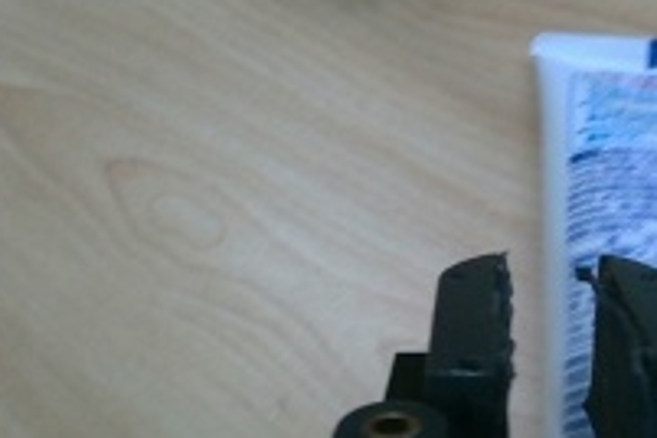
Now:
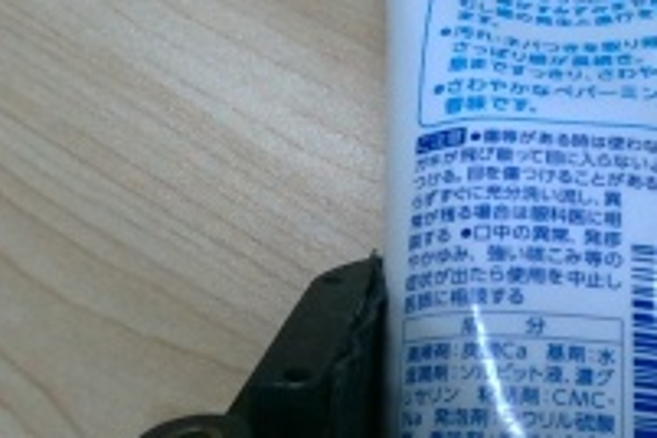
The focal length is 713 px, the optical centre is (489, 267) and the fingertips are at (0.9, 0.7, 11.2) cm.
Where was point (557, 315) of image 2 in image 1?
out of view
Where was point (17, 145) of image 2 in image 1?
[296, 181]
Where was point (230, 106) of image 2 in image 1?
[431, 160]
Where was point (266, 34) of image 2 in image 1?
[456, 119]
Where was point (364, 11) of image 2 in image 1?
[520, 107]
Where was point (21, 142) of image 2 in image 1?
[298, 179]
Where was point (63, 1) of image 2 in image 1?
[327, 101]
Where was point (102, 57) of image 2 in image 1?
[351, 131]
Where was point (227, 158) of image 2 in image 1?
[428, 190]
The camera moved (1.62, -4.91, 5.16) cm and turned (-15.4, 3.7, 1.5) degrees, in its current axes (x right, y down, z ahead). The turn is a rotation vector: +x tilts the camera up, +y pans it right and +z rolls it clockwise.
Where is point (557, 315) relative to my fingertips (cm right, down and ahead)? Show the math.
Same point in image 1: out of view, so can't triangulate
Depth ≈ 7.8 cm
Right of the camera = (x - centre x) * depth / focal length = (557 - 489) * 7.8 / 713 = 0.7 cm
Down from the camera = (y - centre y) * depth / focal length = (315 - 267) * 7.8 / 713 = 0.5 cm
From the fingertips = (right, down, depth) - fingertips = (0.7, 0.5, 7.8) - (0.9, 0.7, 11.2) = (-0.2, -0.2, -3.4) cm
Between the fingers? maybe
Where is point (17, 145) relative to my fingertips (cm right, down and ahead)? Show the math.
Same point in image 1: (296, 181)
Lens distortion: small
With the camera's turn undone = (296, 181) rotated by (15.4, -3.7, -1.5) degrees = (224, -23)
Disparity in x = 224 - 17 = 207 px
Pixels from centre = 224 - 489 = -265 px
Depth = (focal length * move right - pixels from centre * move ahead) / disparity = (713 * 1.62 - (-265) * 5.16) / 207 = (1155.06 - (-1367.4)) / 207 = 2522.46 / 207 = 12.2 cm
Right of the camera = (x - centre x) * depth / focal length = (17 - 489) * 12.2 / 713 = -8.1 cm
Down from the camera = (y - centre y) * depth / focal length = (145 - 267) * 12.2 / 713 = -2.1 cm
From the fingertips = (right, down, depth) - fingertips = (-8.1, -2.1, 12.2) - (0.9, 0.7, 11.2) = (-9.0, -2.8, 1.0) cm
Between the fingers? no
